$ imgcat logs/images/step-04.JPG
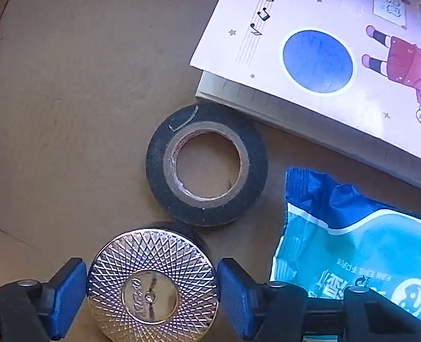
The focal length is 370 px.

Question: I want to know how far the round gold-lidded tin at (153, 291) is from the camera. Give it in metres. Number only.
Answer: 0.114

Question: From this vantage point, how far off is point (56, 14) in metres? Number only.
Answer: 0.226

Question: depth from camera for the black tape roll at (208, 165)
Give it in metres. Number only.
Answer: 0.209

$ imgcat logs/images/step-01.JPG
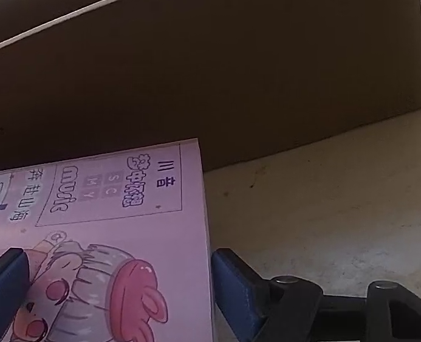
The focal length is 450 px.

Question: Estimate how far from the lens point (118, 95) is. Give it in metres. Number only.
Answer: 0.220

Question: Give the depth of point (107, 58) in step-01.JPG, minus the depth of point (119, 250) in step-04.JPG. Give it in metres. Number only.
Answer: 0.089

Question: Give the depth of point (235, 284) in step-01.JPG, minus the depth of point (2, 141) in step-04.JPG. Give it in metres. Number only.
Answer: -0.117

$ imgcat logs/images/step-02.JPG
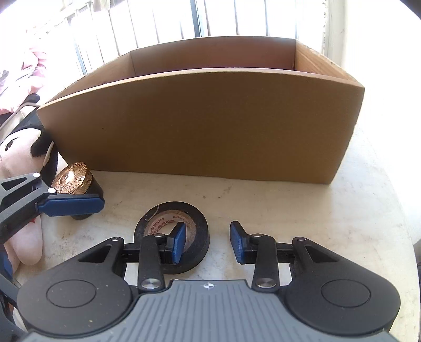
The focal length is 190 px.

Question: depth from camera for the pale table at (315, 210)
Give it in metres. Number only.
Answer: 0.160

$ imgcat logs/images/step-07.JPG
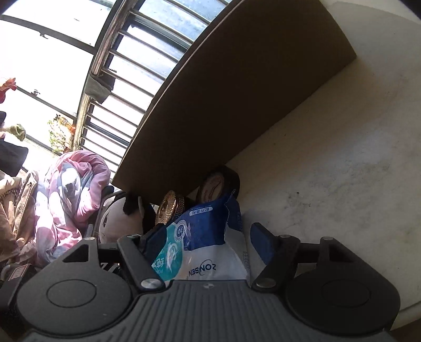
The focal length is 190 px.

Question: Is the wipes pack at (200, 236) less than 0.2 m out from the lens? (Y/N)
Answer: Y.

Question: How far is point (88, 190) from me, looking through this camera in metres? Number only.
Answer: 0.560

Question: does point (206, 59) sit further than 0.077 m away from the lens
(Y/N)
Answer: Y.

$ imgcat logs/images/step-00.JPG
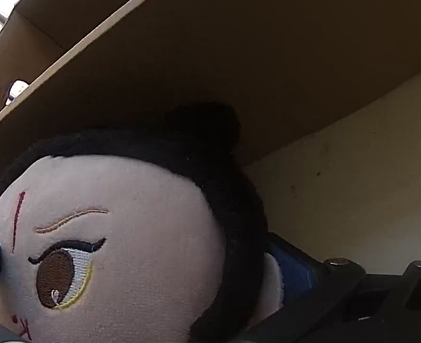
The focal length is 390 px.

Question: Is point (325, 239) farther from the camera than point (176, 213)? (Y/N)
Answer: Y.

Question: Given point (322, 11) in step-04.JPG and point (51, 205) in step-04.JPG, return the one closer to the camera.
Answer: point (322, 11) in step-04.JPG

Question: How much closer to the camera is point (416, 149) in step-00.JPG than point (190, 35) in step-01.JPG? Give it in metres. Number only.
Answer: 0.037

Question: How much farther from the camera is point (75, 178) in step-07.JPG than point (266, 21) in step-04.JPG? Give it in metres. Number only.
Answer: 0.340

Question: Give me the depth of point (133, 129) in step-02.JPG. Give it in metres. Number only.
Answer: 0.174

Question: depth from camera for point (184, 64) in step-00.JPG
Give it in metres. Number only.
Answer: 0.151

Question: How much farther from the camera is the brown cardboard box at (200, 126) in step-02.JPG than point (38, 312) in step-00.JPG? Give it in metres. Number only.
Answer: 0.056

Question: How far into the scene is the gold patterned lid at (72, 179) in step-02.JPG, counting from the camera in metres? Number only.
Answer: 0.170

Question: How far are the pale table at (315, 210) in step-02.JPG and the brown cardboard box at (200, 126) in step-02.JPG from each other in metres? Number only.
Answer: 0.128

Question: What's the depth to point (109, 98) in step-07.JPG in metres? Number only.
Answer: 0.937

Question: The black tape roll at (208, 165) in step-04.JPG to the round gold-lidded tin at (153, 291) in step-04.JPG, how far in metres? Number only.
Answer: 0.105

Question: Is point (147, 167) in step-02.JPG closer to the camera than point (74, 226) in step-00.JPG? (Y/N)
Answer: N.

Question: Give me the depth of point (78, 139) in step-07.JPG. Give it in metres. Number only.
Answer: 1.151

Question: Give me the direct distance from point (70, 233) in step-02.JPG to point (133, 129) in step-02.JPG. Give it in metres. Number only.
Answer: 0.132

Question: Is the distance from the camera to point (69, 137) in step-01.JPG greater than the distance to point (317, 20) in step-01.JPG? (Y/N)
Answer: Y.

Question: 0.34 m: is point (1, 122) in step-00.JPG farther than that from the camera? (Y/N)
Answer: N.

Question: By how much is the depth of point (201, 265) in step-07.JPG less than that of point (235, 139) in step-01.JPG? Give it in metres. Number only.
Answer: 0.136

